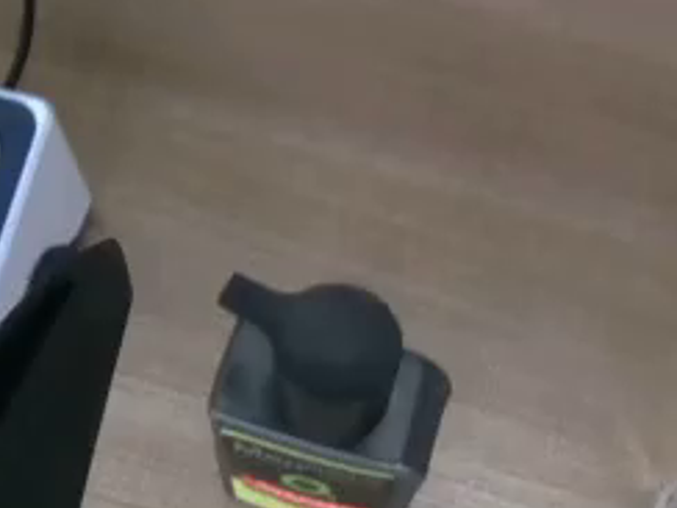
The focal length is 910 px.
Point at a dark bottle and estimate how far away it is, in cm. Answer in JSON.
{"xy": [328, 406], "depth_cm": 23.4}
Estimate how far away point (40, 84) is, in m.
0.40
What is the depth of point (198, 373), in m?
0.35
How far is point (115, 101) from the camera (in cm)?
40.0
